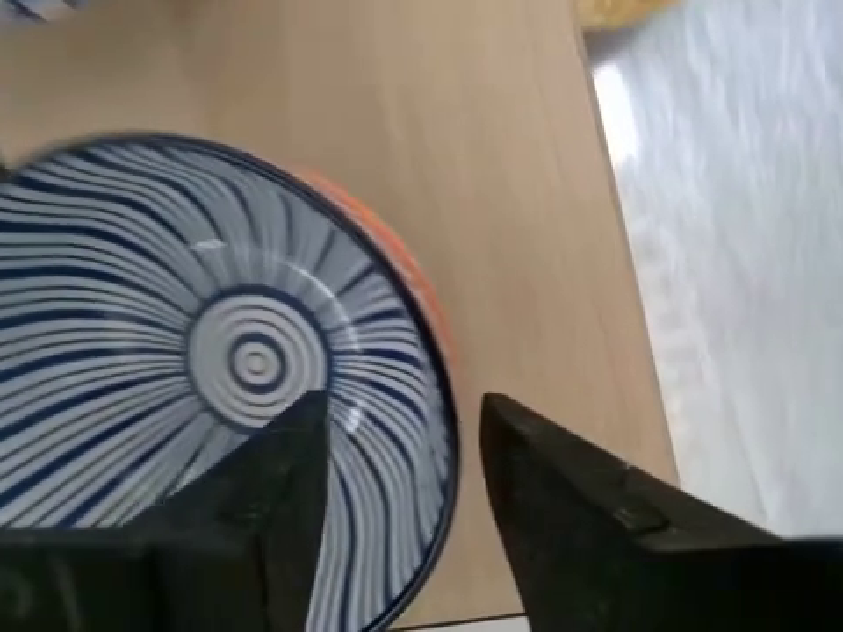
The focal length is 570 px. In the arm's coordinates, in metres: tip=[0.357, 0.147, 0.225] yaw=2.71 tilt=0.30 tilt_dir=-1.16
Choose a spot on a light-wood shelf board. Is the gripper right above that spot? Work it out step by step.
Light-wood shelf board: at (489, 209)
Spot straight below the gripper: (437, 335)
Offset right in the image ~ 0.015 m
Offset up in the image ~ 0.040 m
Image right, in the arm's axes = (cos(yaw), sin(yaw)) = (cos(2.71), sin(2.71)) = (-0.908, 0.418)
Image up, in the arm's axes = (-sin(yaw), cos(yaw)) = (-0.418, -0.908)
Move = offset right * image right + offset up * image up = 0.015 * (-0.908, 0.418) + 0.040 * (-0.418, -0.908) = (-0.030, -0.030) m
Goal = tip + move = (0.357, 0.147) + (-0.030, -0.030) = (0.327, 0.117) m
Distance to move = sqrt((-0.030)**2 + (-0.030)**2) = 0.042 m
Lined up (within 0.02 m)? 0.042 >= 0.02, so no
